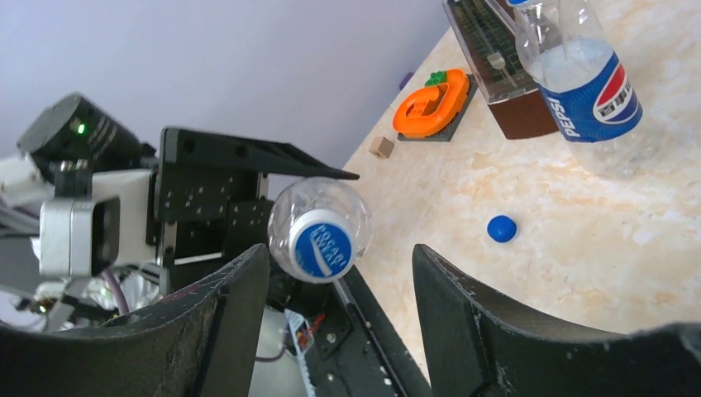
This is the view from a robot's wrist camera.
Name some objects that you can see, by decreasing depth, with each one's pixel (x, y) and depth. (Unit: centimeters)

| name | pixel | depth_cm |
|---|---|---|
| small wooden cube | [381, 147] | 66.4 |
| blue ball | [501, 228] | 40.0 |
| brown box | [484, 30] | 37.2 |

